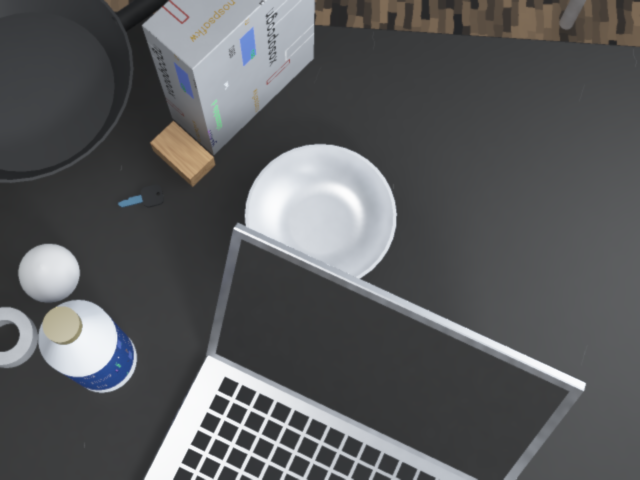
depth of the surface at (302, 235):
1007 millimeters
lens-to-box at (227, 59) distance:
883 millimeters
the ball at (49, 273) camera depth:
938 millimeters
